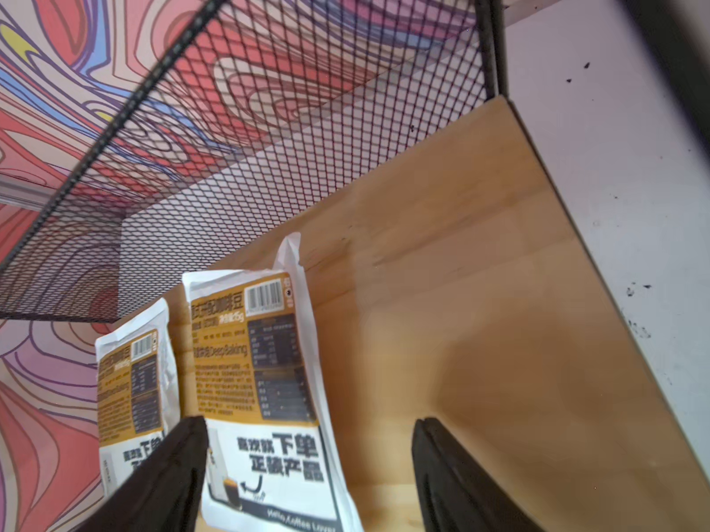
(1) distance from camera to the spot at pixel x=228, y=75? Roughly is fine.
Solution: 33 cm.
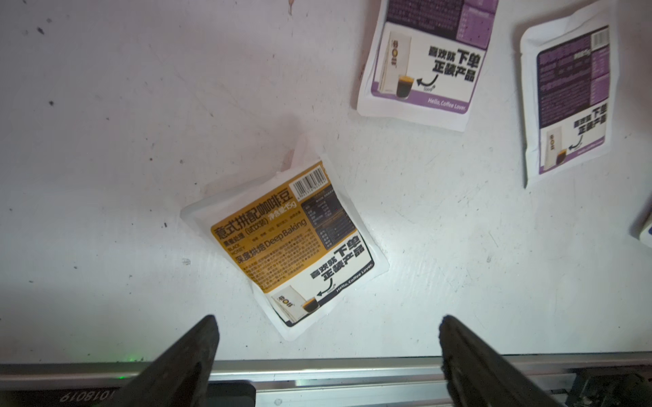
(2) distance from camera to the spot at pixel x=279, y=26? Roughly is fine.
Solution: 14 cm.
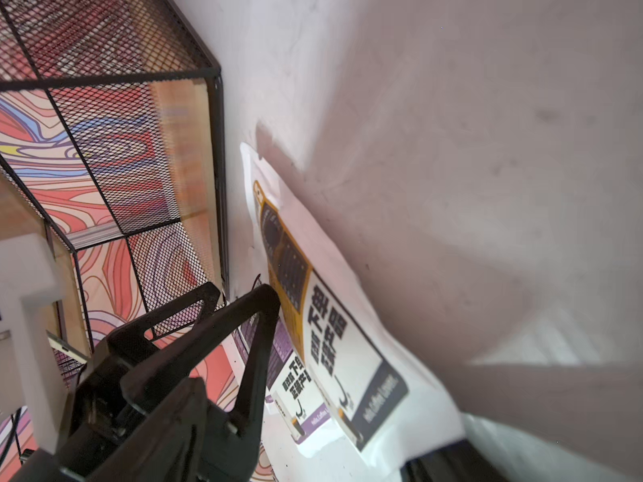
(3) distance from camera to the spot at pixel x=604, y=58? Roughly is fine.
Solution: 4 cm.
